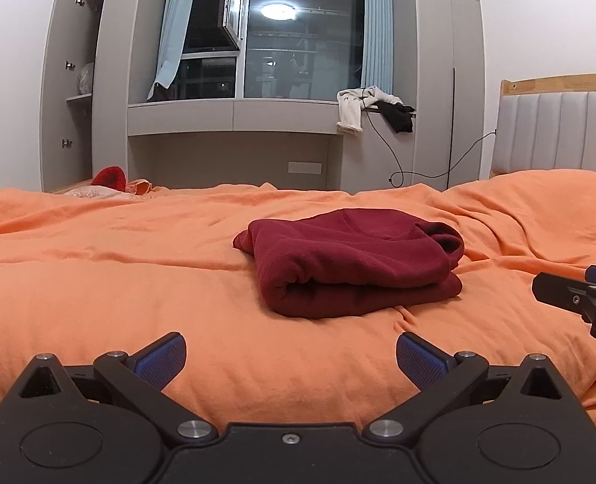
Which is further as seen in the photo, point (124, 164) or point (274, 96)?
point (274, 96)

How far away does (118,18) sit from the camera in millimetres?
1528

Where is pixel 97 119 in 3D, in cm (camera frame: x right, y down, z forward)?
(-128.5, -81.0, 170.8)

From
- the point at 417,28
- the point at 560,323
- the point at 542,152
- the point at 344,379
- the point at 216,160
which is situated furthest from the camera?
the point at 216,160

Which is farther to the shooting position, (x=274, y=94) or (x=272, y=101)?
(x=274, y=94)

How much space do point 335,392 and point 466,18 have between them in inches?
101.44

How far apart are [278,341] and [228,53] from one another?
266.1 cm

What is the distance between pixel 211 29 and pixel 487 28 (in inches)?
83.55

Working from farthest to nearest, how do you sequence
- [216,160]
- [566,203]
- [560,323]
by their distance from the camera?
[216,160]
[566,203]
[560,323]

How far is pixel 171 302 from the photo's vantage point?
24.8 cm

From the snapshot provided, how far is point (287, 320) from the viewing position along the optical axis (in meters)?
0.240

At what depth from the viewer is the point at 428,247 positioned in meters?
0.293

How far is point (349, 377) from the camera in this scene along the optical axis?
0.604 ft

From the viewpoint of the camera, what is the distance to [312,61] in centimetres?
252.0

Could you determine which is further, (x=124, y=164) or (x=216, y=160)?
(x=216, y=160)

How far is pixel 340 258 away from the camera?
9.96 inches

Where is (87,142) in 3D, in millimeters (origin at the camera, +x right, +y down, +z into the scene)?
(-1590, -778, 2020)

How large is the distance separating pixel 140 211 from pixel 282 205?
0.280 meters

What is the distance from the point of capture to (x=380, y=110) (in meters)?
1.865

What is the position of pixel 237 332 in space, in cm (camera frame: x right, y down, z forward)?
(-4.2, 6.3, 21.8)

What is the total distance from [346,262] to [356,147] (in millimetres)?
1798

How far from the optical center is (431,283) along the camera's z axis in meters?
0.291

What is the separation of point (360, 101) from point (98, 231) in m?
1.770
